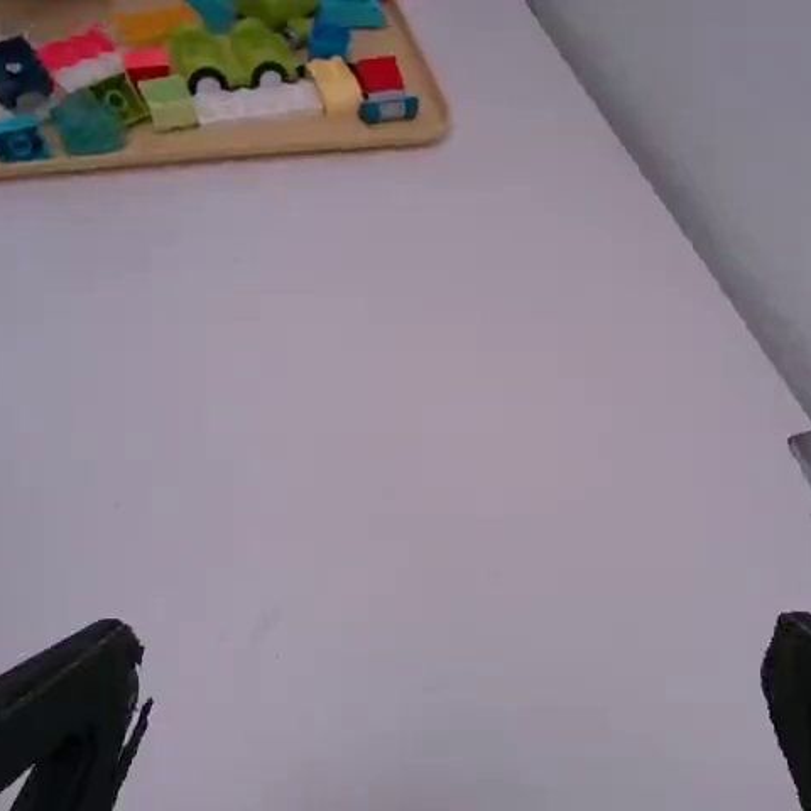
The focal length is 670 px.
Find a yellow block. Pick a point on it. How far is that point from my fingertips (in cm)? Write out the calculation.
Where the fingertips would meet: pixel (456, 656), depth ≈ 9.5 cm
Yellow block: pixel (338, 88), depth ≈ 52.4 cm
Ahead = object depth − fingertip depth = 52.4 − 9.5 = 42.9 cm
Right of the fingertips ≈ -9.0 cm
Down from the fingertips ≈ -29.3 cm
Distance = √(ahead² + right² + down²) = √(42.9² + (-9.0)² + (-29.3)²) = 52.7 cm
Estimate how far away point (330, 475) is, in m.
0.376
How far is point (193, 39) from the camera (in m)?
0.512
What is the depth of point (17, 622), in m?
0.311
